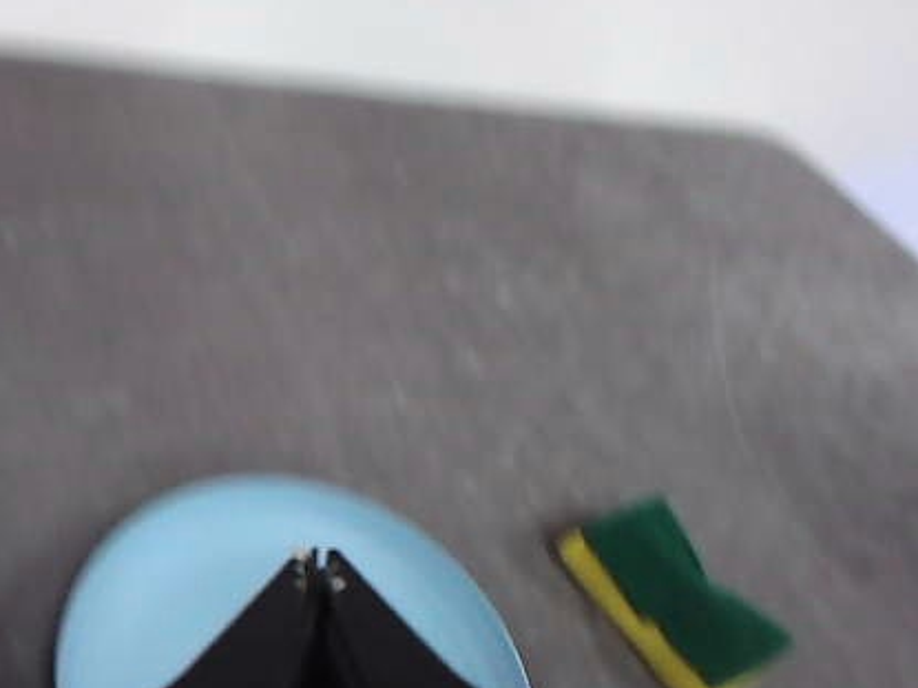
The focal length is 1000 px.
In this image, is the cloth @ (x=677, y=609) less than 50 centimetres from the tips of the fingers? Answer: yes
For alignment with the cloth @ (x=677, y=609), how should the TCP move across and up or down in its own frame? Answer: right 17.7 centimetres; down 20.7 centimetres
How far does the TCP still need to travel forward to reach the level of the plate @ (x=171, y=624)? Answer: 25.6 centimetres
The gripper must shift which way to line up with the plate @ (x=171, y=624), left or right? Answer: left
